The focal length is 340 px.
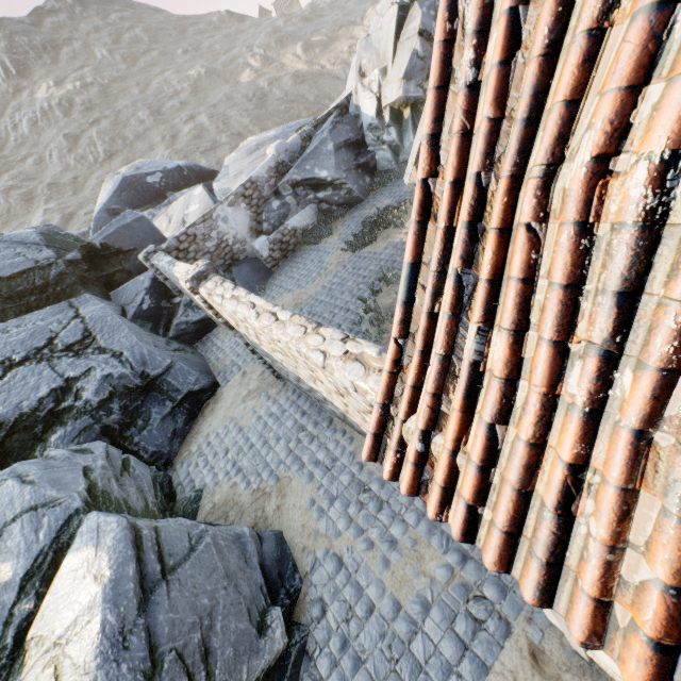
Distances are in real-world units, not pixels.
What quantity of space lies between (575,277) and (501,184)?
0.53 metres

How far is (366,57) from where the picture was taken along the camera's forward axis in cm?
1377

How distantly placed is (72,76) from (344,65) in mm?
57942

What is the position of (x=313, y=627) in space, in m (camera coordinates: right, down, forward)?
(-0.36, 3.79, 4.50)

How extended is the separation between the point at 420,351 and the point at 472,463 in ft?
2.07

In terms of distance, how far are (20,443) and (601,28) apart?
34.3ft

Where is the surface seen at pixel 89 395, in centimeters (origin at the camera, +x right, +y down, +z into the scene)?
(-575, 126, 782)

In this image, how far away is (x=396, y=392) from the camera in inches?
83.9

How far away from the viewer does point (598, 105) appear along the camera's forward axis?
122cm

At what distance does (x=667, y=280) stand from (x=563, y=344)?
0.37 meters

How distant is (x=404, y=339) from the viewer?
6.66 ft

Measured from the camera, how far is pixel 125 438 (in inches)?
316

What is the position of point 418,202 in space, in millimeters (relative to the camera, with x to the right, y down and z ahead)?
(428, -754, 1862)

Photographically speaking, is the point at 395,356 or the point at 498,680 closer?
the point at 395,356

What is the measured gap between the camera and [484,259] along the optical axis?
62.9 inches

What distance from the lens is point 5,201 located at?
44344 millimetres

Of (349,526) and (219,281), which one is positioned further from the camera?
(219,281)

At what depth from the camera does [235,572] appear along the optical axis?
456 cm

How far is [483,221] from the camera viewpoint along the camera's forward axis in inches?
64.1

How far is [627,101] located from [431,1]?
50.7 feet

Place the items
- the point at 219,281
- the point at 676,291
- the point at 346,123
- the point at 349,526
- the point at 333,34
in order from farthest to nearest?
the point at 333,34 > the point at 346,123 > the point at 219,281 > the point at 349,526 > the point at 676,291

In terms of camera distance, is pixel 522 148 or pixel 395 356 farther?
pixel 395 356

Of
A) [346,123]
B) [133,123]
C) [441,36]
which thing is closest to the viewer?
[441,36]
